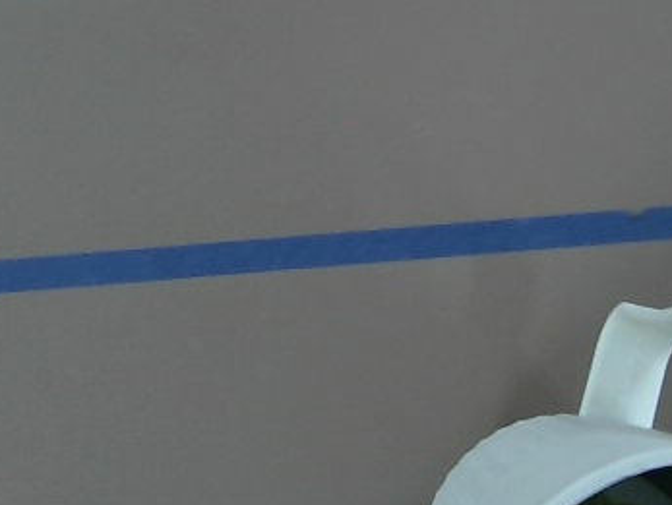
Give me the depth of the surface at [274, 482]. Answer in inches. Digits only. 10.6
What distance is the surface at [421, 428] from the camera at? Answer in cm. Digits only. 26.8
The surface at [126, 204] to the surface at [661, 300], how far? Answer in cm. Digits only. 16.3
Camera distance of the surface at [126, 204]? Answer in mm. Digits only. 276
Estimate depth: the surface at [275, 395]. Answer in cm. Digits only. 27.1
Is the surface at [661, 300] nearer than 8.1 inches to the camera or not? nope
